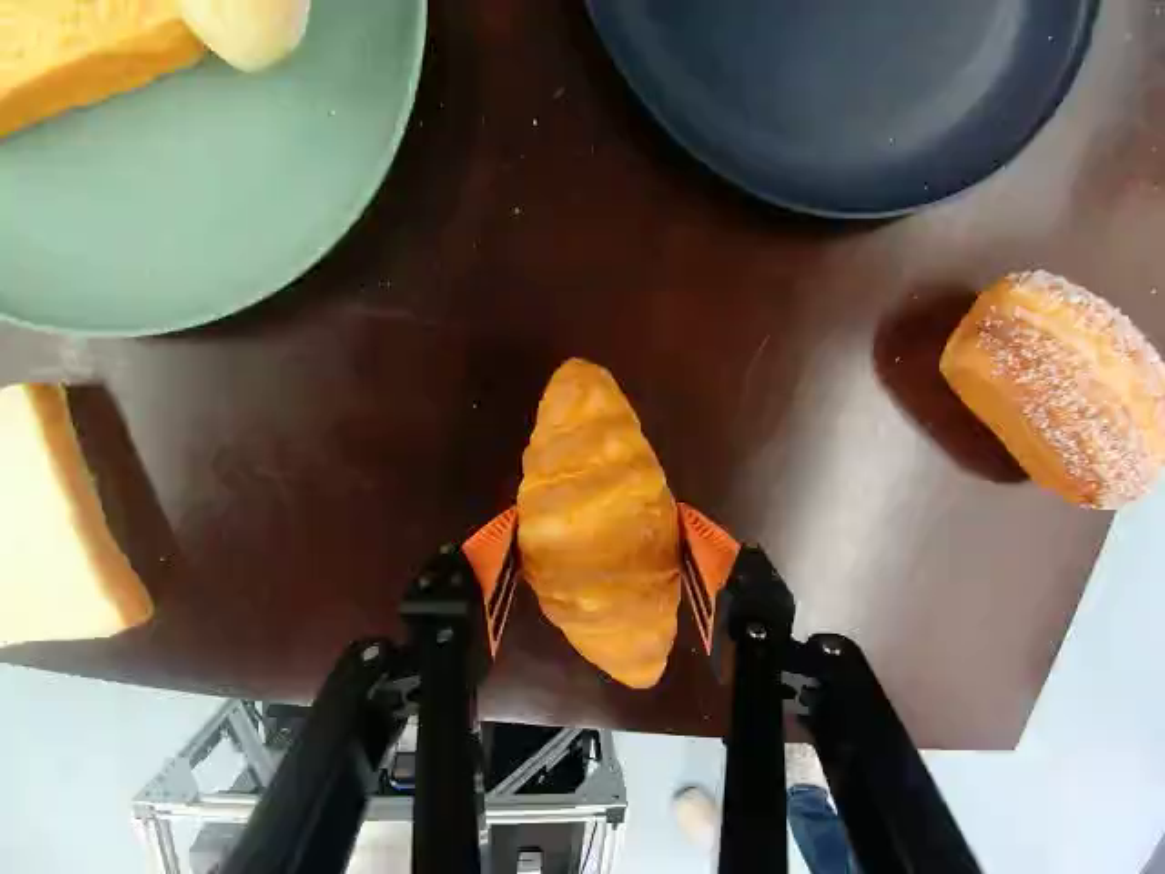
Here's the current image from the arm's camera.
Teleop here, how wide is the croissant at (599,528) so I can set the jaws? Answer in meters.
The croissant at (599,528): about 0.061 meters.
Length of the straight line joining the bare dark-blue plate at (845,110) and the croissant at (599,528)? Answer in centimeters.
About 22.1 centimeters, straight-line.
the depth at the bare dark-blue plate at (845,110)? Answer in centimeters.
The bare dark-blue plate at (845,110) sits about 19.7 centimeters away.
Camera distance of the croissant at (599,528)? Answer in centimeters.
Maybe 15.8 centimeters.
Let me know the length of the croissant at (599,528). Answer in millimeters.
Maybe 127 millimeters.
